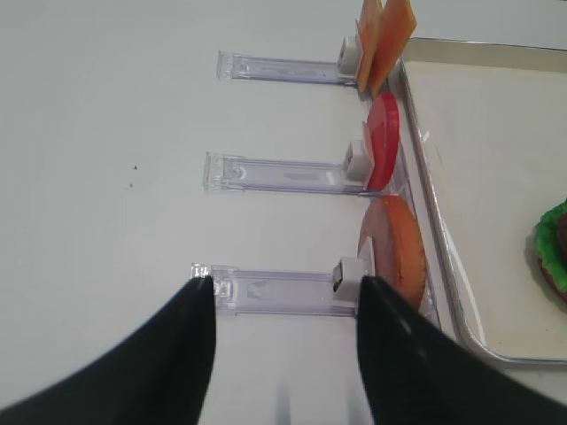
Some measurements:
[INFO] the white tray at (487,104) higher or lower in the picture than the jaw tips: higher
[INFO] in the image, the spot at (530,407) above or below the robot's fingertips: below
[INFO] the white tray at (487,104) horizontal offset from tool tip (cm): 23 to the right
